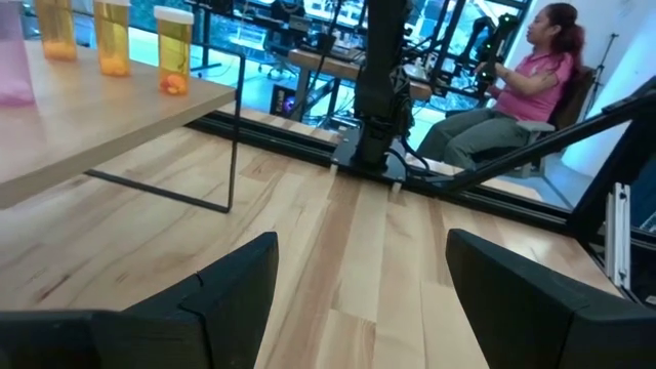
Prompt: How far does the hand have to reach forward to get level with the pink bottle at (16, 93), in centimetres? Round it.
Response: Approximately 9 cm.

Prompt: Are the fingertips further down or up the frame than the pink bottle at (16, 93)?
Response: Down.

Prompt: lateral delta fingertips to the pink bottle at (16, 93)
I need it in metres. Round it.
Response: Left: 0.19 m.

